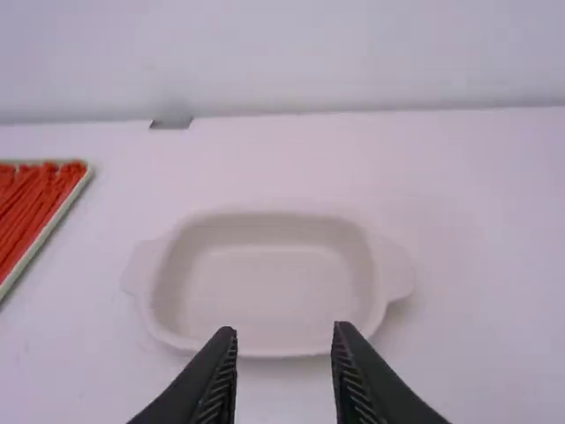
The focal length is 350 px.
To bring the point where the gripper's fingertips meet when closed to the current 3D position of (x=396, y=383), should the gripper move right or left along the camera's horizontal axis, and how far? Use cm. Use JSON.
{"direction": "right", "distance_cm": 2.0}

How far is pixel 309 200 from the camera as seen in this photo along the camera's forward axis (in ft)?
1.331

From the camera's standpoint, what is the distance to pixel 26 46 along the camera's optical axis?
51.1cm

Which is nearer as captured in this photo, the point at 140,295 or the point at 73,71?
the point at 140,295

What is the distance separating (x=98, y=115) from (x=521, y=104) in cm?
68.3

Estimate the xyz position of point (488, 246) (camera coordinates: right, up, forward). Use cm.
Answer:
(20.5, -3.0, 34.3)

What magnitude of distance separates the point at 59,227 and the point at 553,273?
51.8 cm

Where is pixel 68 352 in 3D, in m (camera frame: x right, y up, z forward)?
(-0.184, -0.116, 0.292)

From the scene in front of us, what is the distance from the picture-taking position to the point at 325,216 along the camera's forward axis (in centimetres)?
33.6

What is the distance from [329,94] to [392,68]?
97 mm

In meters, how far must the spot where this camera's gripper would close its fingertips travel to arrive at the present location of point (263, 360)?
0.201

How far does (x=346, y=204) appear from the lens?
0.400 meters

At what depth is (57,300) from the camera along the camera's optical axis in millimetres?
330

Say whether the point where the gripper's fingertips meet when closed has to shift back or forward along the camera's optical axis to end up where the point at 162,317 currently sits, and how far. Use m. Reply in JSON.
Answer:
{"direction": "forward", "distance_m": 0.188}

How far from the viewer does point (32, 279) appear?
349 millimetres

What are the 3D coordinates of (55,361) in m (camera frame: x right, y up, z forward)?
(-0.192, -0.122, 0.287)

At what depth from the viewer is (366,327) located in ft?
0.828

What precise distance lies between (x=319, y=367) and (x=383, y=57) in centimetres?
42.8

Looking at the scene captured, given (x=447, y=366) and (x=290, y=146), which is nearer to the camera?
(x=447, y=366)

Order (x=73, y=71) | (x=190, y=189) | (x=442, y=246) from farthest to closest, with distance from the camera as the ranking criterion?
(x=73, y=71), (x=190, y=189), (x=442, y=246)

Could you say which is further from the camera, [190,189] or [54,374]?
[190,189]

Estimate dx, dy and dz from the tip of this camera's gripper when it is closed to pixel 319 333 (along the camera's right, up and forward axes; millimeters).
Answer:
(29, -63, 194)

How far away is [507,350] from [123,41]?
59.2 cm

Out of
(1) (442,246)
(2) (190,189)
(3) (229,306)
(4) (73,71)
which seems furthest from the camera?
(4) (73,71)

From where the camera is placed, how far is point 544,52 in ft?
1.564

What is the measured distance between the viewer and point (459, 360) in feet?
0.877

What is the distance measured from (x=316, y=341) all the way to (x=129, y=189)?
1.011ft
